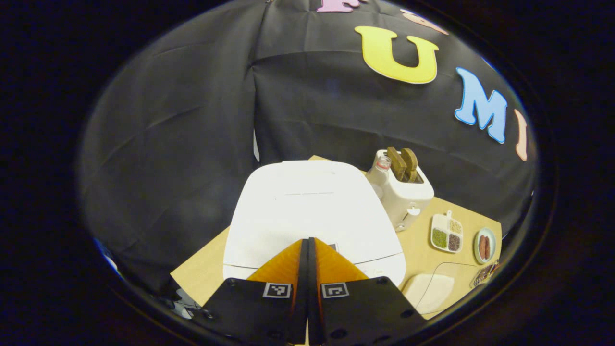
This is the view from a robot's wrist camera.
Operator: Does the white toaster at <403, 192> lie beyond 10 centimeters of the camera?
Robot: Yes.
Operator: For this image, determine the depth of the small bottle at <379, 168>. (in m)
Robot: 0.340
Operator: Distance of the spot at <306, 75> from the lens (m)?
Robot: 0.587
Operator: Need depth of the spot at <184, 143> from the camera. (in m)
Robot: 0.498
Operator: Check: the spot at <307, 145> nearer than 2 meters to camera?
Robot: Yes.
